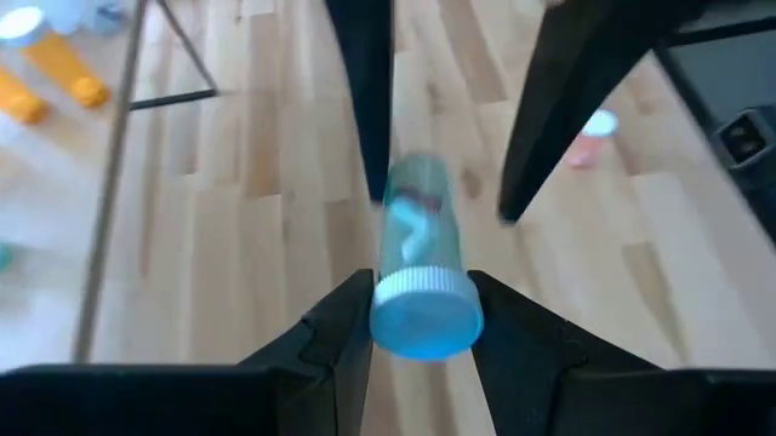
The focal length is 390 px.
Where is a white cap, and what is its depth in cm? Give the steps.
Position in the image: (427, 321)
Opposite edges: (371, 313), (481, 313)
Size in the image = 481 − 371 = 110 px
Actual size ≈ 2.4 cm
Distance = focal length × actual size / size in the image = 390 × 2.4 / 110 = 8.5 cm
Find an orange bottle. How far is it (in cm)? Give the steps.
Position in the image: (28, 34)
Opposite edges: (43, 72), (66, 42)
Size in the image = √((66 − 43)² + (72 − 42)²) = 38 px
Actual size ≈ 2.4 cm
Distance = focal length × actual size / size in the image = 390 × 2.4 / 38 = 24.6 cm
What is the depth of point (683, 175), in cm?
39.2
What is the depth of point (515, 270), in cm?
35.9
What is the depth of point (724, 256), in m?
0.354
